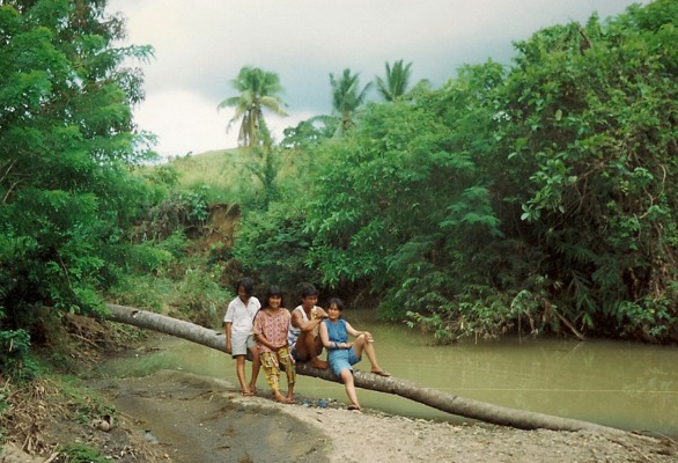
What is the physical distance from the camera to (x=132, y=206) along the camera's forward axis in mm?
9340

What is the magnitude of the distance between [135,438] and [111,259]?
4.68 metres

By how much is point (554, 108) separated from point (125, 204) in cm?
844

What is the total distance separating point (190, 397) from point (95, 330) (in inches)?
174

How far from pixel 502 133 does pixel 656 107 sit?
9.18ft

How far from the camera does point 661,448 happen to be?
596cm

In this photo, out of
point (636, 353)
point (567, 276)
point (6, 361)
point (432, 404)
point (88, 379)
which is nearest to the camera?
point (6, 361)

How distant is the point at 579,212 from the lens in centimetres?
1341

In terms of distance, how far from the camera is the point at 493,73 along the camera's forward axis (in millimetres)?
13597

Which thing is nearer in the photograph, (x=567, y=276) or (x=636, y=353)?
(x=636, y=353)

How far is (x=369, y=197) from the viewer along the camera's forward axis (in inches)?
625

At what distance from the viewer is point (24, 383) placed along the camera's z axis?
5.21 metres

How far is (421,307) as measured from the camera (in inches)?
579

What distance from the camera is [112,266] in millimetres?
9809

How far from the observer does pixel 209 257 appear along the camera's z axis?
70.9ft

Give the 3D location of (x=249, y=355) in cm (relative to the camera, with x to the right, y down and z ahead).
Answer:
(-111, 153, 786)

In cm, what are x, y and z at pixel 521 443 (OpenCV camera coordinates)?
(165, 193, 590)

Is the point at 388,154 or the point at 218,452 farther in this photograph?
the point at 388,154

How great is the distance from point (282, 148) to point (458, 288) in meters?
13.5

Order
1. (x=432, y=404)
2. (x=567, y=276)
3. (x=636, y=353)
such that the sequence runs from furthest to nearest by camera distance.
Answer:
(x=567, y=276) → (x=636, y=353) → (x=432, y=404)

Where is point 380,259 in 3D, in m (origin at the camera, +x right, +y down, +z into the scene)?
(1.03, 0.71, 16.13)

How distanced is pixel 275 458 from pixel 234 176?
19.6 m

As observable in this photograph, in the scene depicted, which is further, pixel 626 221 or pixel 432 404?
pixel 626 221
